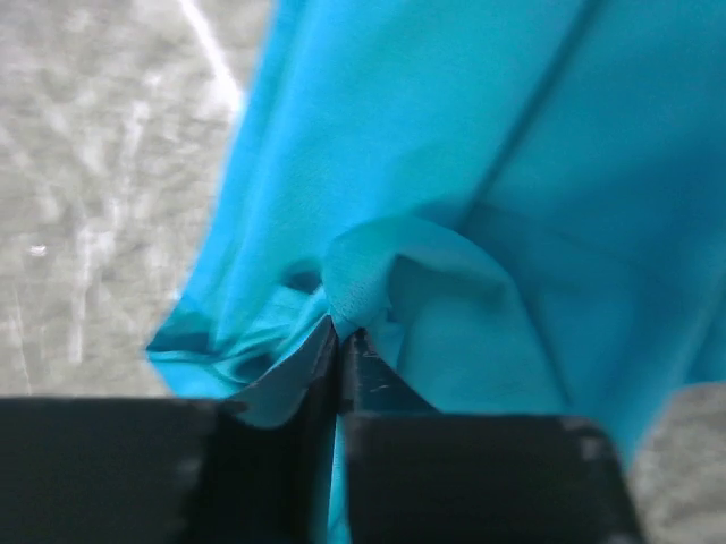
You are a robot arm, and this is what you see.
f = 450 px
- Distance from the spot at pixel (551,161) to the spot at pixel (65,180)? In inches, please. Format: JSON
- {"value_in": 9.0}
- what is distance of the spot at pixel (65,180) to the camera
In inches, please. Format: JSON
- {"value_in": 8.8}
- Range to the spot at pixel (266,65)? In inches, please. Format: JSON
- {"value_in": 6.9}
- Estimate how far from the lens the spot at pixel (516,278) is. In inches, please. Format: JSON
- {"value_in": 6.7}
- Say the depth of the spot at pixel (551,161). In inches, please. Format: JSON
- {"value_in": 6.3}
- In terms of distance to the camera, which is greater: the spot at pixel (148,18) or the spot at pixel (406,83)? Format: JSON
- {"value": "spot at pixel (148,18)"}
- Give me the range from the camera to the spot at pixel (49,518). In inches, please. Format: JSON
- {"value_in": 1.1}
